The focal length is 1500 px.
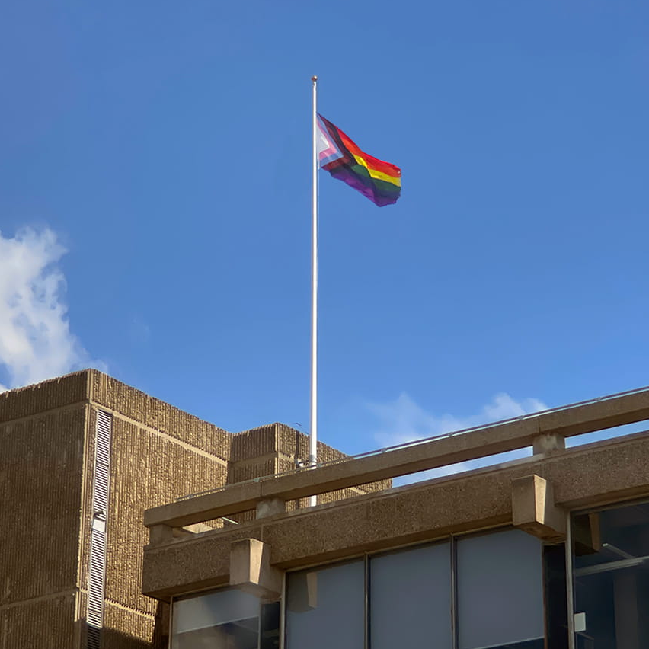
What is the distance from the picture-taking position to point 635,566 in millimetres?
19005

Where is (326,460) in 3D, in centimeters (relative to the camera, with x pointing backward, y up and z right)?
(-2698, -244, 3)

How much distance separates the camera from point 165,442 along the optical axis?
25488 mm

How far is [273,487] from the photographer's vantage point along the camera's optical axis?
870 inches

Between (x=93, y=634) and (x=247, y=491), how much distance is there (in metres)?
3.37

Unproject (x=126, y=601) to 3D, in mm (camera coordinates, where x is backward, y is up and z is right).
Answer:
(-23801, -4382, -3141)

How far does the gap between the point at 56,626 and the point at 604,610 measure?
8.61 meters

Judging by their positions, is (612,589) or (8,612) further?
(8,612)

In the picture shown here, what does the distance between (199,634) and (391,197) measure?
462 inches

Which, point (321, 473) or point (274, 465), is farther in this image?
point (274, 465)

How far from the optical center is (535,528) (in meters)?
19.4

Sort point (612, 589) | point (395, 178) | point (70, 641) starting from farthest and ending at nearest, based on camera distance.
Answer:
point (395, 178) > point (70, 641) > point (612, 589)

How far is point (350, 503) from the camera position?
70.0ft

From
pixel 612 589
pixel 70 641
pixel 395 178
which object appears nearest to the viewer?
pixel 612 589

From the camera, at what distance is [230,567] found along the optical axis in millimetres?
21719

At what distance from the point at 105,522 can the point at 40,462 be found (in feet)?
4.87

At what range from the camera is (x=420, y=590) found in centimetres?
2056

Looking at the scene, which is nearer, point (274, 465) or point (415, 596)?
point (415, 596)

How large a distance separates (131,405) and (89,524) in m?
2.27

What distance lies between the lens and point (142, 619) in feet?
78.8

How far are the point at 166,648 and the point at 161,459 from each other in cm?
316

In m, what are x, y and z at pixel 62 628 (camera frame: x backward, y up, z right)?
(-22.83, -4.62, -3.98)

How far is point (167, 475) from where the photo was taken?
83.2 ft
